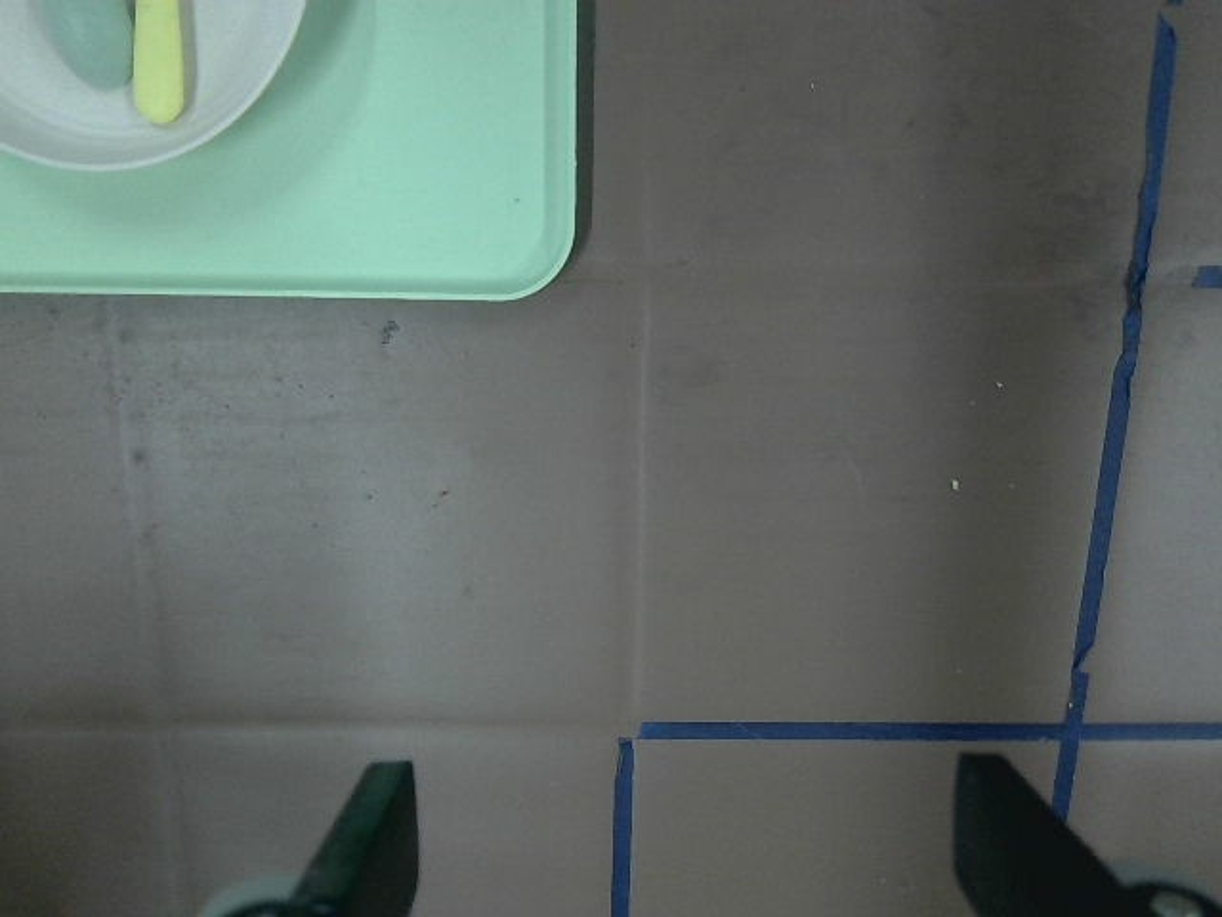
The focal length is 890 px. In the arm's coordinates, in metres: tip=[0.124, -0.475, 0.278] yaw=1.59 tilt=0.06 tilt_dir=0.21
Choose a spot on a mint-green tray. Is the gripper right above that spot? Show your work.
Mint-green tray: at (401, 163)
Spot straight below the gripper: (637, 487)
Error right in the picture: about -0.103 m
Error up in the picture: about 0.154 m
Picture right, in the arm's axes = (cos(yaw), sin(yaw)) = (cos(1.59), sin(1.59)) = (-0.019, 1.000)
Picture up, in the arm's axes = (-sin(yaw), cos(yaw)) = (-1.000, -0.019)
Move = error right * picture right + error up * picture up = -0.103 * (-0.019, 1.000) + 0.154 * (-1.000, -0.019) = (-0.152, -0.106) m
New position = tip + move = (0.124, -0.475) + (-0.152, -0.106) = (-0.028, -0.581) m
Distance to move = sqrt((-0.152)^2 + (-0.106)^2) = 0.185 m
Lined up (within 0.02 m)? 0.185 >= 0.02, so no
